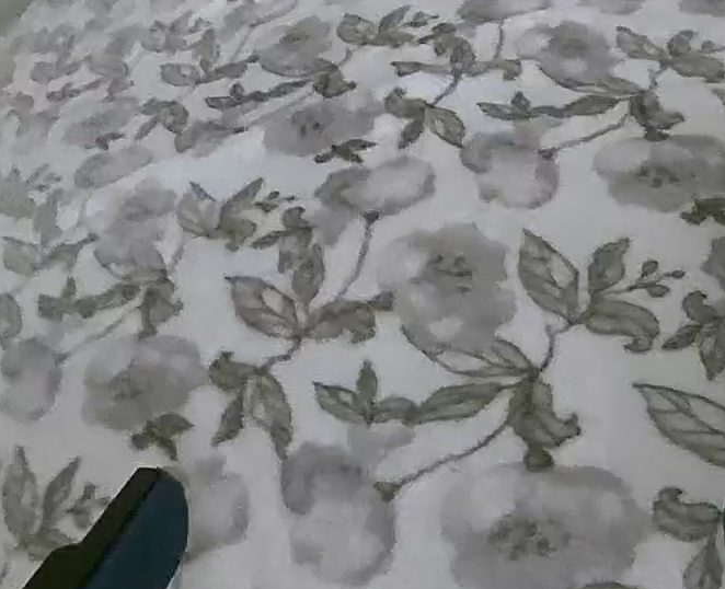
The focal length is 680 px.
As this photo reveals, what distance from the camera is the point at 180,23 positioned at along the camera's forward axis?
577mm

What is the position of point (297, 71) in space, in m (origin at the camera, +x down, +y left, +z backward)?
(-0.160, 0.050, -0.466)

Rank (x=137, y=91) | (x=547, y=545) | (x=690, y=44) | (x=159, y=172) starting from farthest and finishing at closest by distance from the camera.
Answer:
(x=137, y=91) > (x=159, y=172) > (x=690, y=44) > (x=547, y=545)

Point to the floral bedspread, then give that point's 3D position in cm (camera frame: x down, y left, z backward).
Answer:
(346, 303), at (0.5, 0.8, -32.8)

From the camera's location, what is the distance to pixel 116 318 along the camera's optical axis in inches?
14.42

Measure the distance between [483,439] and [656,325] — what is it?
0.091 meters

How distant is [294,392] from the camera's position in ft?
1.003

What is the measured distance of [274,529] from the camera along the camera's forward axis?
10.54 inches

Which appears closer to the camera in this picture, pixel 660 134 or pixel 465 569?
pixel 465 569

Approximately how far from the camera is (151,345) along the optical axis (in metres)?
0.347

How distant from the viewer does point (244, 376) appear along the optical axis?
0.319m

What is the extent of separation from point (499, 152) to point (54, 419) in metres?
0.286

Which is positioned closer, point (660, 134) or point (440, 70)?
point (660, 134)

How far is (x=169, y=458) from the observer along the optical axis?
302 mm

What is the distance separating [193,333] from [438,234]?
0.448ft

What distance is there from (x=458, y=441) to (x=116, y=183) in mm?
306

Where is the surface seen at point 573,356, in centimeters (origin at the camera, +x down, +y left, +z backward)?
(2.7, -9.0, -27.7)

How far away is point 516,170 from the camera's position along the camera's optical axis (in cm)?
35.0
